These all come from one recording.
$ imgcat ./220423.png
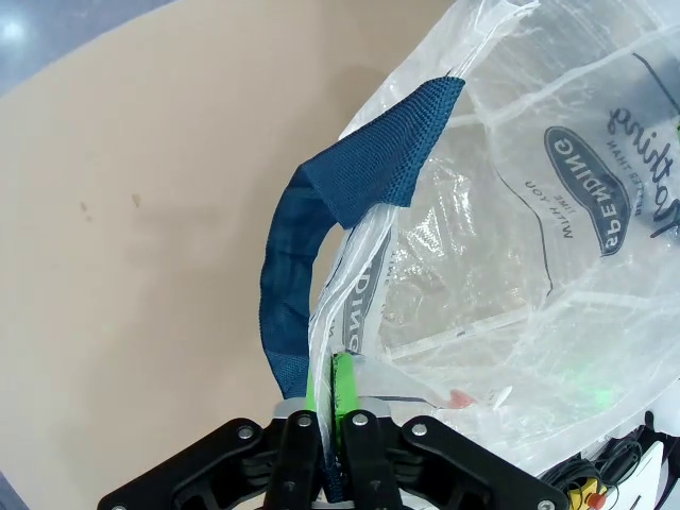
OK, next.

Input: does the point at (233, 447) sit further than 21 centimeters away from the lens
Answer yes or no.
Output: No.
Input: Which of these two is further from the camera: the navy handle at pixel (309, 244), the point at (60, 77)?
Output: The point at (60, 77).
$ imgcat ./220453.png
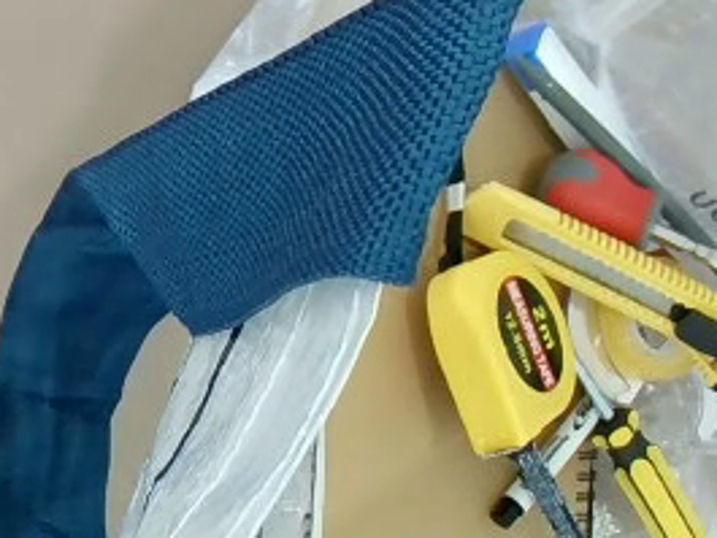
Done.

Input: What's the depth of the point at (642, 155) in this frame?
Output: 26.5 centimeters.
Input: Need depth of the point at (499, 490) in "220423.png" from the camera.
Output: 7.3 centimeters.
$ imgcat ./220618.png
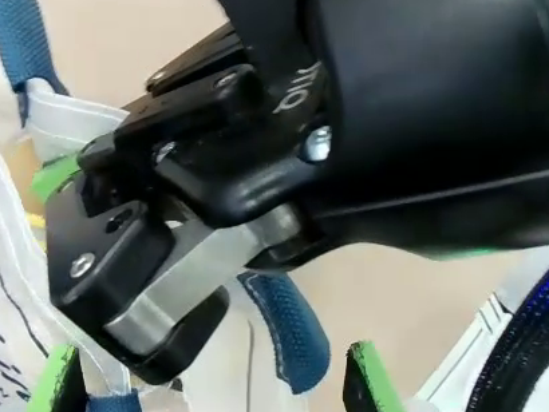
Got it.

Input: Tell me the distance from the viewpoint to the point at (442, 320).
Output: 53.4 centimeters.
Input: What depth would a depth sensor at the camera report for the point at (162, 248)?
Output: 8.4 centimeters.
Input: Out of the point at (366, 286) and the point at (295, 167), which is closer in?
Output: The point at (295, 167).
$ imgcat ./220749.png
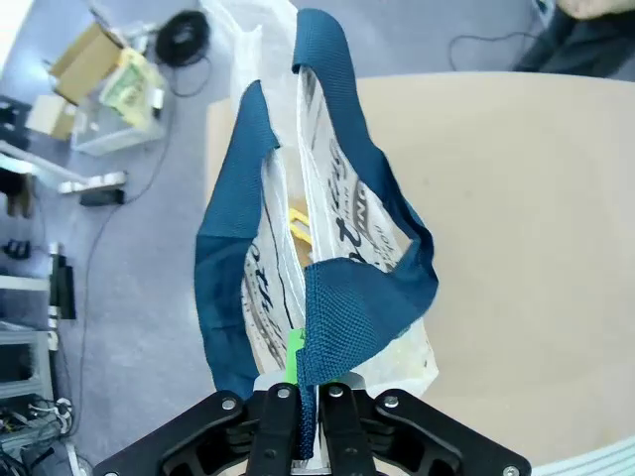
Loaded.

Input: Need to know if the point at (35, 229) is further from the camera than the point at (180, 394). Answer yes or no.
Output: Yes.
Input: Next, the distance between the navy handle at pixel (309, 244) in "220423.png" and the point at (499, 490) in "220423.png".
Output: 10.5 centimeters.
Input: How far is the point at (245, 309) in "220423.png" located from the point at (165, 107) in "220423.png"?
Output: 21.7 centimeters.
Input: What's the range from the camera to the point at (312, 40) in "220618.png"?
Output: 6.8 centimeters.
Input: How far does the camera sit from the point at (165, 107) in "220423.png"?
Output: 32.2 centimeters.
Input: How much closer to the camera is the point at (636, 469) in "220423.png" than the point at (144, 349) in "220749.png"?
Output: 80.2 centimeters.
